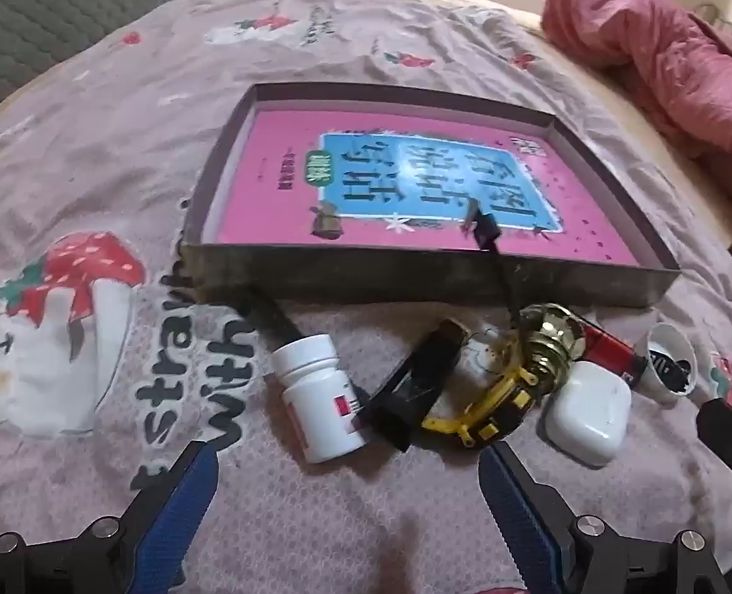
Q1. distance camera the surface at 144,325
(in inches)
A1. 6.4 in

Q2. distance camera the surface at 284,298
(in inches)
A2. 7.7 in

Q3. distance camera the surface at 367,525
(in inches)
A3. 5.2 in

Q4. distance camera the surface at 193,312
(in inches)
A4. 6.8 in

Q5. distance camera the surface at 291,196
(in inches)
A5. 9.5 in

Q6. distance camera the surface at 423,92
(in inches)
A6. 13.0 in

